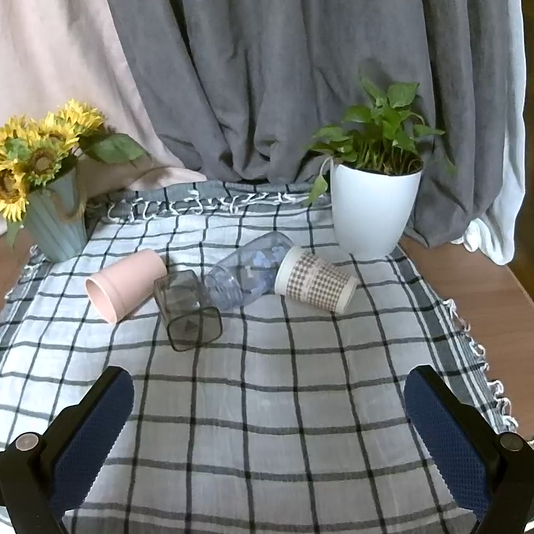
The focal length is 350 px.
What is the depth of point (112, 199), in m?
0.651
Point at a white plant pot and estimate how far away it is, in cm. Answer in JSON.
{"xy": [370, 204], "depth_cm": 46.5}
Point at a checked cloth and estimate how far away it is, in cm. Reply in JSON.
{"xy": [268, 451], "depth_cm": 30.9}
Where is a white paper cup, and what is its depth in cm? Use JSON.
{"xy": [305, 277], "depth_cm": 42.9}
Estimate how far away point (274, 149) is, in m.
0.587
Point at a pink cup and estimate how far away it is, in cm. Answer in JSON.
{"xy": [116, 289], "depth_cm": 41.5}
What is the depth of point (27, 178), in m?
0.384
